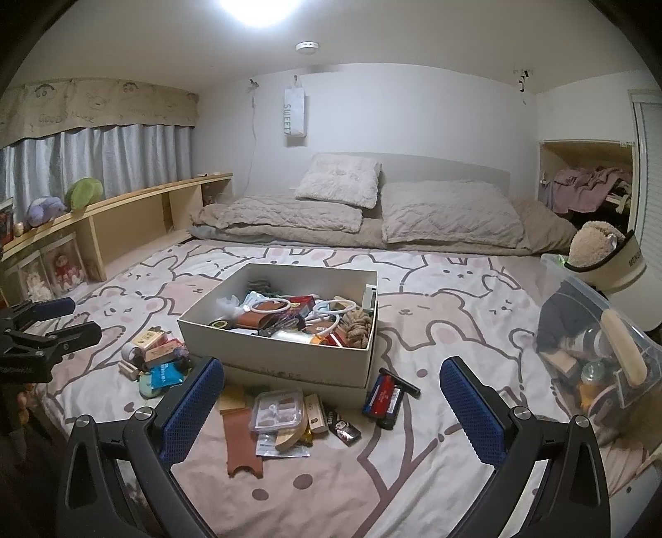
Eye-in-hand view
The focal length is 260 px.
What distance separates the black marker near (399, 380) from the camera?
15.1 inches

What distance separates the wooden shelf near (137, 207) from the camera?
39.2 inches

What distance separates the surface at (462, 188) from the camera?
43.2 inches

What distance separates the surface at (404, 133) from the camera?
47.3 inches

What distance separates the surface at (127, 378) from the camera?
13.9 inches

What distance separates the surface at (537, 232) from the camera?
35.2 inches

